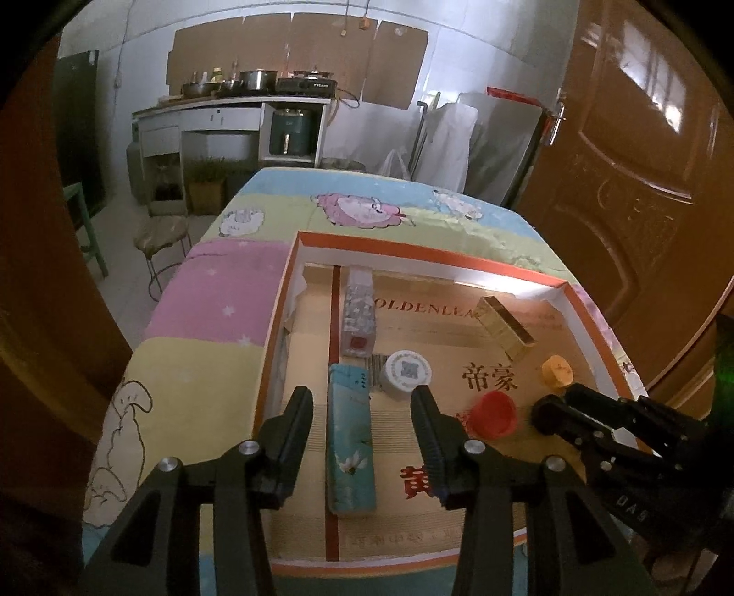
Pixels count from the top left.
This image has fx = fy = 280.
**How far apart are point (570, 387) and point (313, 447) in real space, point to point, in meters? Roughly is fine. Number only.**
0.18

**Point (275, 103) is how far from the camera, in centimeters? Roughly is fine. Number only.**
110

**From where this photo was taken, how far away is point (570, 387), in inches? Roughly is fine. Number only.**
6

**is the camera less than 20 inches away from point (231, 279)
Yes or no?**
Yes

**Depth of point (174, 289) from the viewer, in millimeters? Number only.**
192

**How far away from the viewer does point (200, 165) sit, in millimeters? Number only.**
1386

